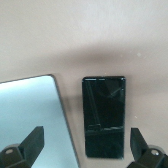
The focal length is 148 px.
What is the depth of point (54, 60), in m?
0.238
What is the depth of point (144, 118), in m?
0.258
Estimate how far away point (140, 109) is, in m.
0.254
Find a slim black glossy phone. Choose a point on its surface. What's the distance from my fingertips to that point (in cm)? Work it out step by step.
Where the fingertips would meet: at (89, 131), depth ≈ 16.4 cm
Slim black glossy phone: at (104, 116), depth ≈ 24.9 cm
Ahead = object depth − fingertip depth = 24.9 − 16.4 = 8.5 cm
Right of the fingertips ≈ 2.0 cm
Down from the fingertips ≈ 0.7 cm
Total distance = √(ahead² + right² + down²) = √(8.5² + 2.0² + 0.7²) = 8.8 cm
